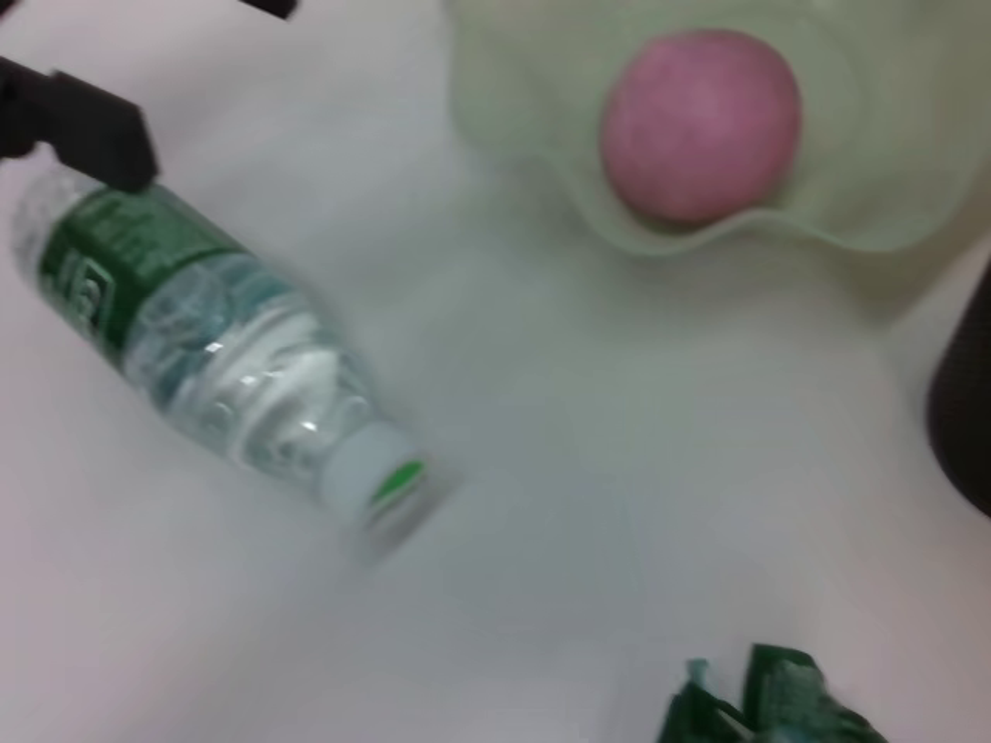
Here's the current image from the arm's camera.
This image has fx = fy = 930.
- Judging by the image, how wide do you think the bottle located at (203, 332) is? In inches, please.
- Best guess: 2 in.
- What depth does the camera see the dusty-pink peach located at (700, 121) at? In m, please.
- Close to 0.29 m.
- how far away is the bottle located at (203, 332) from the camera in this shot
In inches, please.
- About 11 in.
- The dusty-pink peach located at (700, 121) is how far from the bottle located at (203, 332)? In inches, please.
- ~6 in
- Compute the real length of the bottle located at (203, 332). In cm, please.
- Looks like 18 cm.
